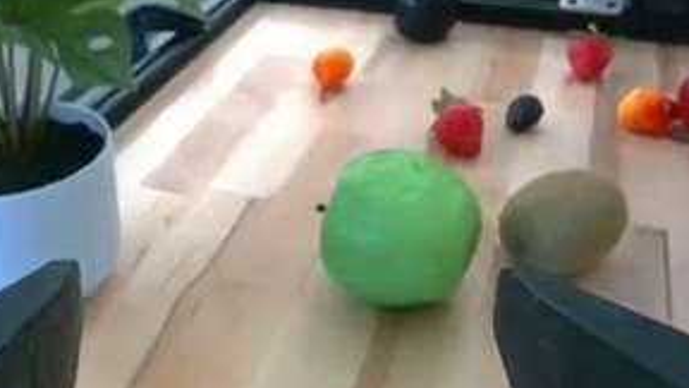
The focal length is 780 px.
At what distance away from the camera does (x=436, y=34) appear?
0.683 metres

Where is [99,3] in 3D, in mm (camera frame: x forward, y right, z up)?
(309, -102, 80)

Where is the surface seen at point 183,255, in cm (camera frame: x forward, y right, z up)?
(43.1, -9.2, -3.4)

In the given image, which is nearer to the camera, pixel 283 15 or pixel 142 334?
pixel 142 334

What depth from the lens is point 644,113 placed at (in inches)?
21.92

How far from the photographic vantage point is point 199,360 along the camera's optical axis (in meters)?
0.367

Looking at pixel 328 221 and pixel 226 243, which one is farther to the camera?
pixel 226 243

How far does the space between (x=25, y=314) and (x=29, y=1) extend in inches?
9.40

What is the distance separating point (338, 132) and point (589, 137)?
169 mm

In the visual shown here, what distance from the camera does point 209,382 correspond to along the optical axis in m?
0.356

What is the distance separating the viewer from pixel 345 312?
39.9cm

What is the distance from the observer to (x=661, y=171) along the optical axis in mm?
523

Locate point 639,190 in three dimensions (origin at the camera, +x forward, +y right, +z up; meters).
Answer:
(0.504, 0.176, 0.003)

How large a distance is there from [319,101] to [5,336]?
520mm

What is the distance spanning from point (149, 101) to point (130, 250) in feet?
0.602

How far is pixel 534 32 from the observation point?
708 millimetres

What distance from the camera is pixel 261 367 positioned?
367mm

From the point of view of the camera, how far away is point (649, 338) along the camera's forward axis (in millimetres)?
88

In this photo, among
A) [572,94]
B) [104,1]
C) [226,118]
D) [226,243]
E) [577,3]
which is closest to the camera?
[104,1]

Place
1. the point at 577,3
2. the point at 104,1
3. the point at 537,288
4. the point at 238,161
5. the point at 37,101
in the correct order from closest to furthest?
the point at 537,288, the point at 104,1, the point at 37,101, the point at 238,161, the point at 577,3

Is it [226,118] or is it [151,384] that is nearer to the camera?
[151,384]

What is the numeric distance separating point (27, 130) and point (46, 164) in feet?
0.065
